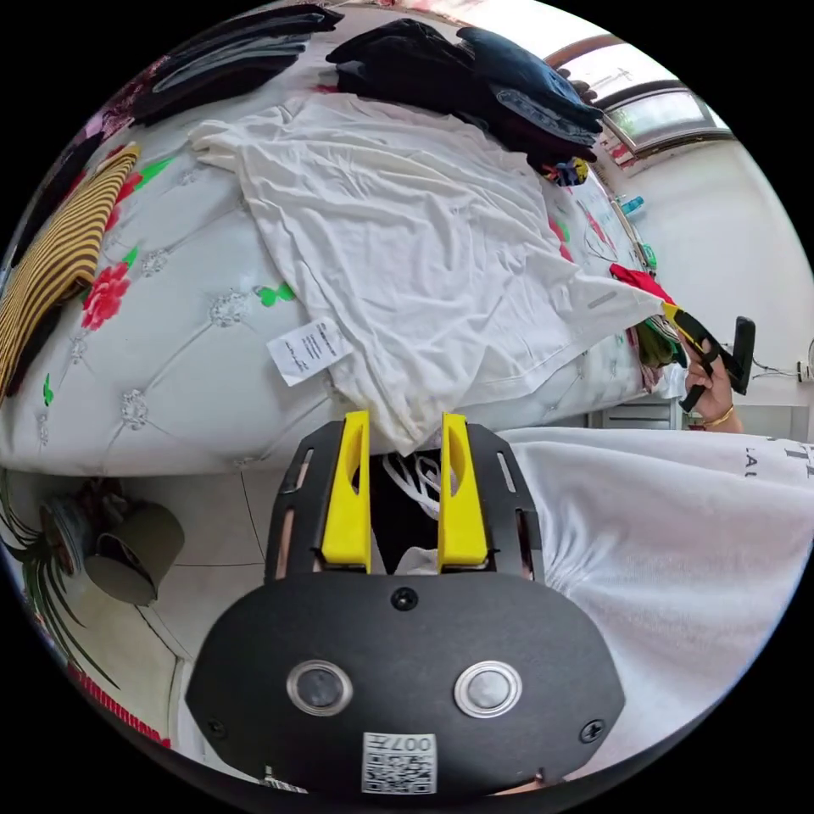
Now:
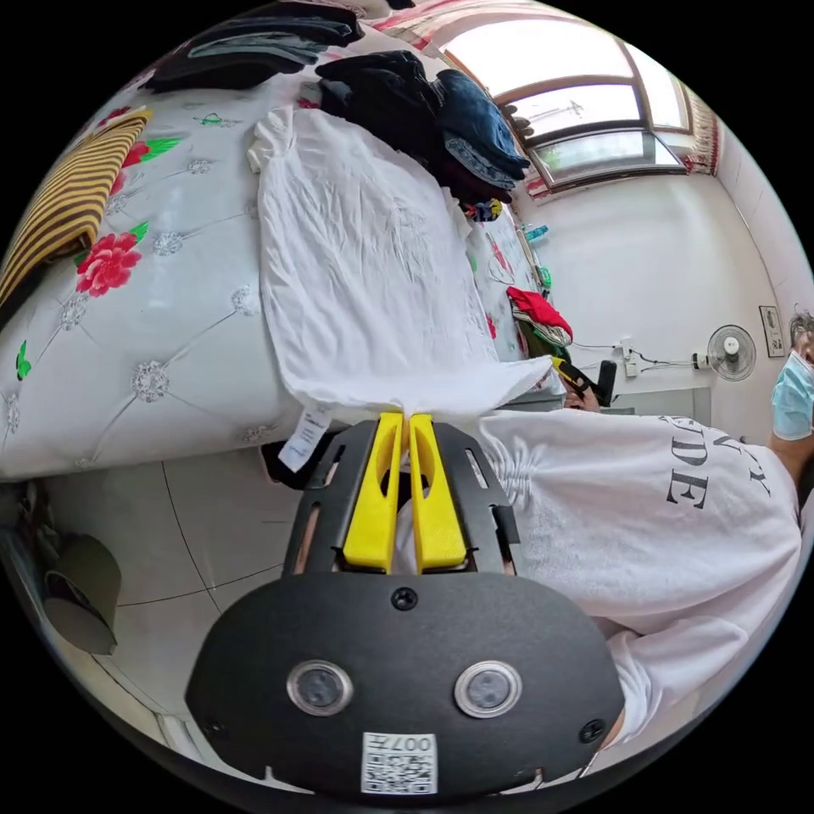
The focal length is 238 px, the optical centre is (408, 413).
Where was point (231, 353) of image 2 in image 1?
[206, 374]
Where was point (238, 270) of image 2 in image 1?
[221, 274]
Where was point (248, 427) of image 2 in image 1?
[230, 457]
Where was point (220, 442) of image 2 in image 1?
[208, 469]
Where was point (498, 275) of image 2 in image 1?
[597, 249]
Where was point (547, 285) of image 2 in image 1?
[652, 265]
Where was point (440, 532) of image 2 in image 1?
moved
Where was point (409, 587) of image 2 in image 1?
on the gripper
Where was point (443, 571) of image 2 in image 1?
on the gripper
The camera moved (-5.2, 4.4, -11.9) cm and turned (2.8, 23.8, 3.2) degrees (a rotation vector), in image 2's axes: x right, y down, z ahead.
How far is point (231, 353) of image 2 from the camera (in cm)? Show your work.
Same point in image 1: (206, 374)
Lens distortion: too large to triangulate
Depth by eye ≈ 19.9 cm
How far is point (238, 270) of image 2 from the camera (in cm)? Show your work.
Same point in image 1: (221, 274)
Lens distortion: too large to triangulate
Depth by eye ≈ 20.3 cm
